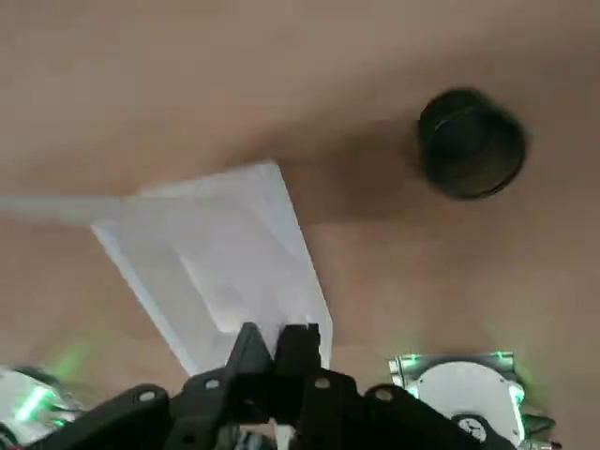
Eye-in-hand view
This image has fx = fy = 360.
Say whether the point at [275, 81] sits closer to the lens than the point at [37, 166] does. Return JSON. -> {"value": true}
At what distance from the camera does the point at [475, 104] appear in centimetres? Roughly is fine. Return JSON. -> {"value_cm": 32}
i need the depth for the point at [299, 202]
In centimetres, please. Roughly is fine. Return JSON. -> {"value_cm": 50}
How much more remote from the camera is the point at [583, 404] than the point at [170, 90] in centimetres? Roughly is fine. Return JSON. -> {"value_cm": 14}
Depth of the point at [19, 93] from the viewer in centimetres? Roughly is fine. Return JSON. -> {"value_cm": 50}
Measure the straight-line distance from the point at [37, 166] to the point at [475, 104]. In centimetres, please. Roughly is fine. Return JSON. -> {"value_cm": 61}
